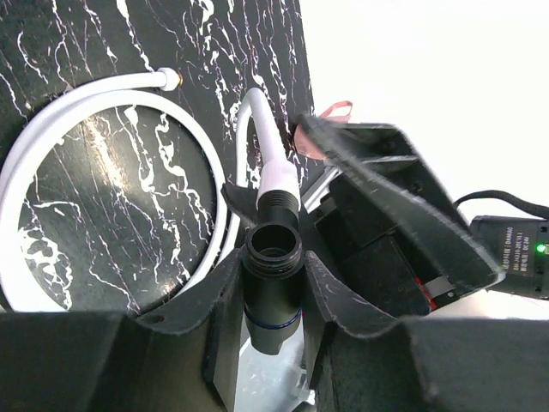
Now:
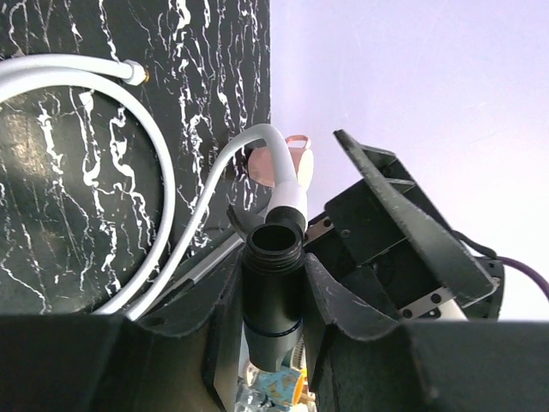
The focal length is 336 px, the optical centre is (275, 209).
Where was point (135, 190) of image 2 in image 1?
[188, 187]
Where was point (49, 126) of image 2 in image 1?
[104, 146]
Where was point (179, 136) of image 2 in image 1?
[221, 127]
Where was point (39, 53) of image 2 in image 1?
[84, 83]
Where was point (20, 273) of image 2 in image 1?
[105, 276]
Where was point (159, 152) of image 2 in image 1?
[204, 147]
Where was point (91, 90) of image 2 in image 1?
[133, 105]
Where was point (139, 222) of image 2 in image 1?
[197, 216]
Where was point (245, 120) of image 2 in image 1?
[285, 96]
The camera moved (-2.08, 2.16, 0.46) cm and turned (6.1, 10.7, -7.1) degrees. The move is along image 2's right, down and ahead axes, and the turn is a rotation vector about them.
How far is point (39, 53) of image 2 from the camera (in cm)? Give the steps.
Same point in image 1: (84, 83)
Lens distortion: small
Corrected for the turn = (84, 83) rotated by (-6.1, -10.7, 7.1) degrees = (18, 81)
Shift in y = 81 - 53 = 28 px
Pixels from centre = 81 - 209 = -128 px
Depth = (focal length * move down - pixels from centre * move ahead) / shift = (336 * 2.16 - (-128) * 0.46) / 28 = (725.76 - (-58.88)) / 28 = 784.64 / 28 = 28.0 cm
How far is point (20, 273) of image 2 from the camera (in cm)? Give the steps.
Same point in image 1: (105, 276)
Lens distortion: small
Corrected for the turn = (105, 276) rotated by (-6.1, -10.7, 7.1) degrees = (0, 296)
Shift in y = 296 - 273 = 23 px
Pixels from centre = 296 - 209 = 87 px
Depth = (focal length * move down - pixels from centre * move ahead) / shift = (336 * 2.16 - 87 * 0.46) / 23 = (725.76 - 40.02) / 23 = 685.74 / 23 = 29.8 cm
